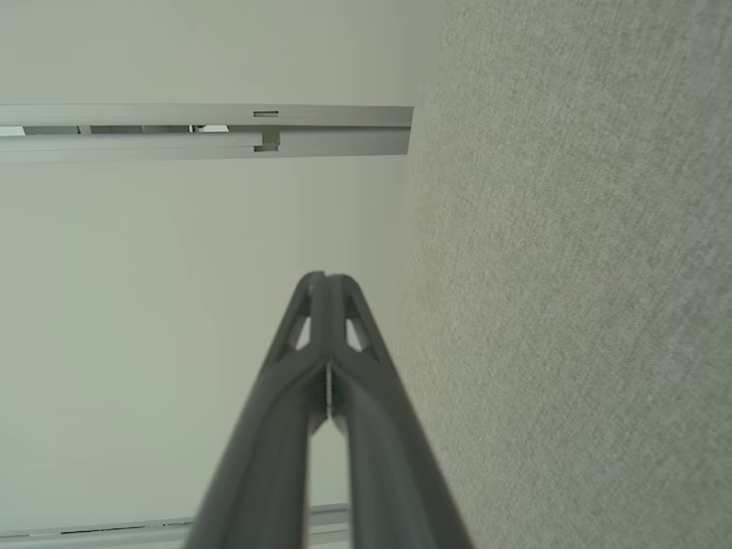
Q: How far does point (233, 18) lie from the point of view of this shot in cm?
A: 51.1 cm
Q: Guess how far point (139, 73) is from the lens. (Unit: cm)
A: 51.3 cm
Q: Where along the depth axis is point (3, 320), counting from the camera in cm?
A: 62.2 cm
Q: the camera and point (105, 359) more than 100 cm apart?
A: no
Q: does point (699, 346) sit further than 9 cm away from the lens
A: yes
